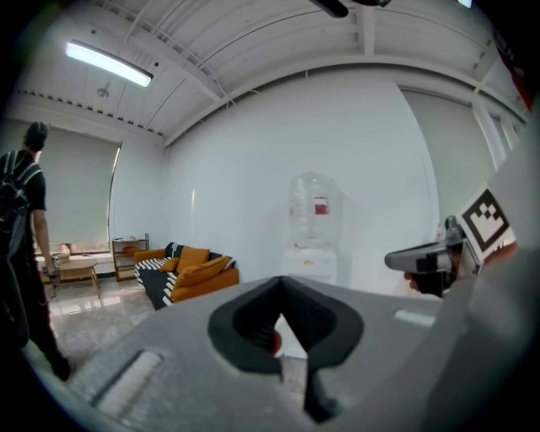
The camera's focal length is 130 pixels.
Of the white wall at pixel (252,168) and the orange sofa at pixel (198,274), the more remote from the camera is the white wall.
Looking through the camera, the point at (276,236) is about 45.2 inches away.
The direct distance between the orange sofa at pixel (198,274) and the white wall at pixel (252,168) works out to 44.4 inches.
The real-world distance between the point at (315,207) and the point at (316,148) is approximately 25.3 inches.
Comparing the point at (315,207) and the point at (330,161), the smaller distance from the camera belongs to the point at (315,207).
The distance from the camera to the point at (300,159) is 43.0 inches.
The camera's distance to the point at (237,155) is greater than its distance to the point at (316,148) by 14.0 inches.
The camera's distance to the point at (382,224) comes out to 31.9 inches.
